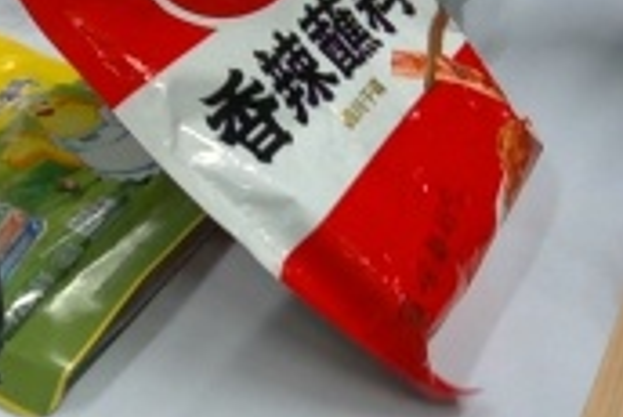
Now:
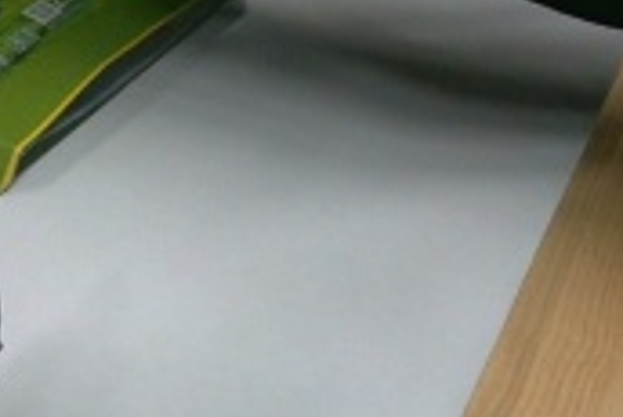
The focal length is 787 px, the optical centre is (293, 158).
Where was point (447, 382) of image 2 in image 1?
out of view
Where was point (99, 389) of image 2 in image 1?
out of view
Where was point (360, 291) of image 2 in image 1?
out of view
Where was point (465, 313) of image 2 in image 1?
out of view
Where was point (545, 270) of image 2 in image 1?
out of view
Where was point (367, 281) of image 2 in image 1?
out of view
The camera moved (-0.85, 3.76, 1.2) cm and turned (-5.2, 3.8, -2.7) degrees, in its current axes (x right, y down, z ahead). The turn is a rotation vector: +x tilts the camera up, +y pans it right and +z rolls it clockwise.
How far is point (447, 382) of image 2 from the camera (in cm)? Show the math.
In image 1: out of view, so can't triangulate
Estimated depth ≈ 17.3 cm
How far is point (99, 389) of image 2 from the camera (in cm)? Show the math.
In image 1: out of view, so can't triangulate
Estimated depth ≈ 16.2 cm
